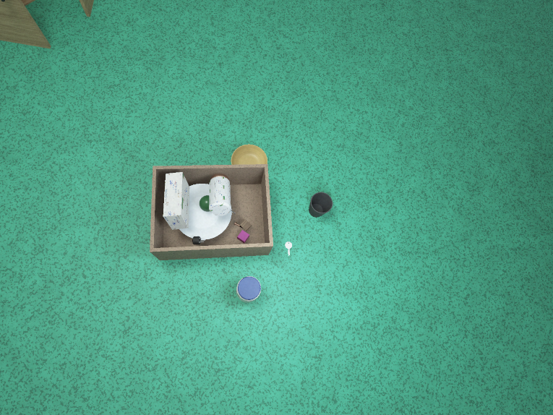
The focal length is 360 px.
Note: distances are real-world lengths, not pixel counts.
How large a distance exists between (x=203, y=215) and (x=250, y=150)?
343mm

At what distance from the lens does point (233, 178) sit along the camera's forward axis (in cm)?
137.3

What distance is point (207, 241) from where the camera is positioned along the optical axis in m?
1.357

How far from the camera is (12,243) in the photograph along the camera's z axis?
127.7cm

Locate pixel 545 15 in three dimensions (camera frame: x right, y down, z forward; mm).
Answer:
(1441, -1029, 1939)

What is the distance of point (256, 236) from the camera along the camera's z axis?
138.5 centimetres

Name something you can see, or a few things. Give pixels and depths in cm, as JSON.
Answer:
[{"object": "jar", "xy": [219, 194], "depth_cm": 124.0}, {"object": "cup", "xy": [320, 204], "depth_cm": 144.9}, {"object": "box", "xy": [176, 201], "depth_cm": 118.9}]

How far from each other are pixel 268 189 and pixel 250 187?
0.621 feet

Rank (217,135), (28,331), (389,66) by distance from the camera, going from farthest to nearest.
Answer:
(389,66), (217,135), (28,331)

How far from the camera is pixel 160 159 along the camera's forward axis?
4.715ft

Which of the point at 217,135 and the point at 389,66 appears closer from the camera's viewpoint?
the point at 217,135

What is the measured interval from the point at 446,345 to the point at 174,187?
3.747ft

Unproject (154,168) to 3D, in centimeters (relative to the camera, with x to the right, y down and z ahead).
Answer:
(-42.2, -13.7, 124.5)

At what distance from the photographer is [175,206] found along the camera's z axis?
1.180m

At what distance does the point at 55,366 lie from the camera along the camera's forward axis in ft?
3.866

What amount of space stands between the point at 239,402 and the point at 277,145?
970 mm

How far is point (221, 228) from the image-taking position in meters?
1.327

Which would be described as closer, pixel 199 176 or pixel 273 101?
pixel 199 176
